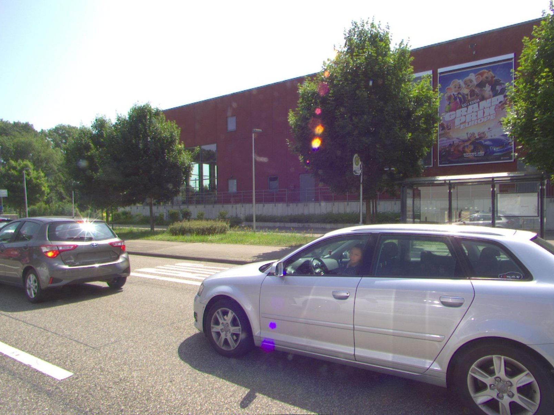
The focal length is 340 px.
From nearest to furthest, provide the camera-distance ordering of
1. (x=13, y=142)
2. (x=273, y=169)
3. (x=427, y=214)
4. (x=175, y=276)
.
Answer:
(x=175, y=276) → (x=427, y=214) → (x=273, y=169) → (x=13, y=142)

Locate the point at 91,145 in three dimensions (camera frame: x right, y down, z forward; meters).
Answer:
(-13.20, -4.23, 25.02)

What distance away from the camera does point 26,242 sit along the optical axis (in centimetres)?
645

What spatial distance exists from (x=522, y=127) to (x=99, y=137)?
84.3ft

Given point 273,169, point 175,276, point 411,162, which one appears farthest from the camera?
point 273,169

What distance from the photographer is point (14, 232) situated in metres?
6.95

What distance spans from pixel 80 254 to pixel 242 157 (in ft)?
87.6

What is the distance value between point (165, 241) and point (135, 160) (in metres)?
6.84

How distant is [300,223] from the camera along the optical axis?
1005 inches

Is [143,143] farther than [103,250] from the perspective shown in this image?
Yes

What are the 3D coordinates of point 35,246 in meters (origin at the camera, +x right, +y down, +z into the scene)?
(-4.28, 0.68, 6.24)

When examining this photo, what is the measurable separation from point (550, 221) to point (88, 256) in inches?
861

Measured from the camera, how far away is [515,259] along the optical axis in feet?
8.06

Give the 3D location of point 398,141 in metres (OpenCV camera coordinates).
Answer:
(4.25, -2.20, 11.70)

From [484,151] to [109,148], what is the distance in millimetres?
23813

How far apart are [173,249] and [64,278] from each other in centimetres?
821

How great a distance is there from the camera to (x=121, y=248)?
7134 millimetres

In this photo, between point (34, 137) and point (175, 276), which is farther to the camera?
point (34, 137)

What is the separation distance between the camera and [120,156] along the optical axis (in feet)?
73.1

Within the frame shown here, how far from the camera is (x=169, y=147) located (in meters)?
22.7

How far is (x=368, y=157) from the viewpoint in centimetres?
1358

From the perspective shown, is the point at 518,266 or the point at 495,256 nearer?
the point at 518,266

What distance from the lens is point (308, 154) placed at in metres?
14.2
